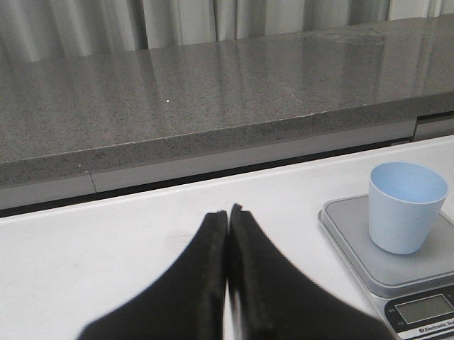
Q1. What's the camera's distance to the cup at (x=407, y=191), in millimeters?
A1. That's 399 mm.

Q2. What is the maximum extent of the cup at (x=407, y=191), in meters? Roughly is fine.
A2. Somewhere around 0.10 m.

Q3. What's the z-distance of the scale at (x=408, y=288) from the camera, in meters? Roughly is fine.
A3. Depth: 0.36 m.

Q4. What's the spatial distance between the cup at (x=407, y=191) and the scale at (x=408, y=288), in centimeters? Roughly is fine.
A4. Close to 10 cm.

